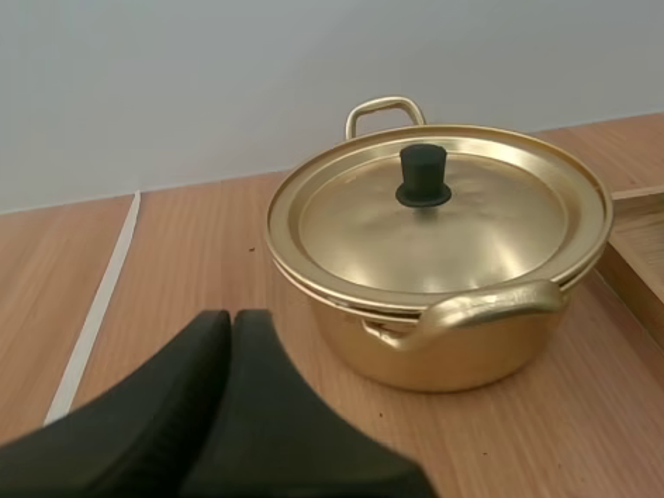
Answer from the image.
**Question:** How far does the spot at pixel [94, 214] lie from the point of view of this shot?
**Answer:** around 47.4 cm

**Question:** The spot at pixel [103, 52] and the spot at pixel [27, 213]: which one is nearer to the camera?
**Answer:** the spot at pixel [103, 52]

**Question:** How far back from the lens is the spot at pixel [616, 373]?
**Answer:** around 27.9 cm

**Question:** How much more remote from the camera is the spot at pixel [9, 28] than the spot at pixel [476, 156]?
**Answer:** around 6.7 cm

**Question:** Find the real distance, not the image one, between the spot at pixel [94, 214] and the spot at pixel [616, 373].
**Answer:** around 41.1 cm

